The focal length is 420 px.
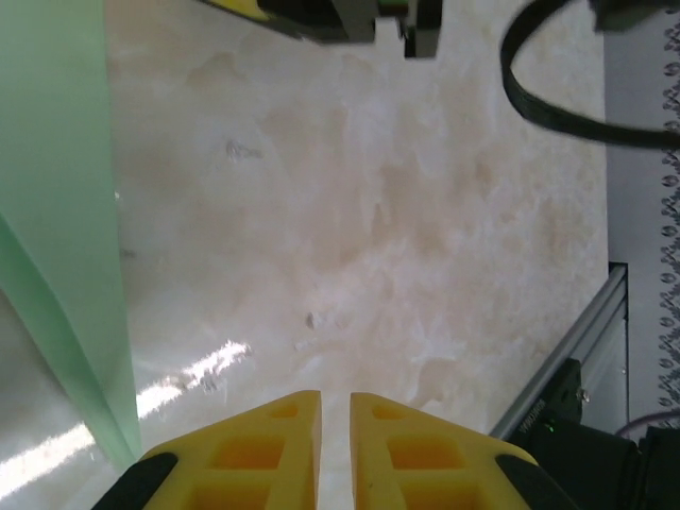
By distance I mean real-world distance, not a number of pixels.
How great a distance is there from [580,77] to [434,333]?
29.0 cm

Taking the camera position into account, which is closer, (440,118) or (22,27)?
(22,27)

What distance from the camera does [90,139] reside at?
0.109 m

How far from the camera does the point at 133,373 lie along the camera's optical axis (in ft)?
0.397

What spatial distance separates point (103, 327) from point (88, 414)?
0.079ft

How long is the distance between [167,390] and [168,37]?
4.15 inches

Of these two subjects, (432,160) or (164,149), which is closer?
(164,149)

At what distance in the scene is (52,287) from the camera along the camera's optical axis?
10.6 centimetres

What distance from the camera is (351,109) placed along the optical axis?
0.571ft

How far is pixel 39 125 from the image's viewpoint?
10.1 centimetres

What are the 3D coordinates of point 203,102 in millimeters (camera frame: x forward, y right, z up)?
(130, -40, 49)

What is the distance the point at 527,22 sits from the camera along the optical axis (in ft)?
0.269

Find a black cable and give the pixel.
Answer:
(554,107)

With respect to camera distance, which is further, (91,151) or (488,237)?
(488,237)

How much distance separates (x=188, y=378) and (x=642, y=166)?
0.540 metres

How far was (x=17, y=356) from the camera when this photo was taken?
101mm

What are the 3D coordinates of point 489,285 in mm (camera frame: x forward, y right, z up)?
(270, 101, -17)

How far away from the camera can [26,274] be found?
0.101 metres
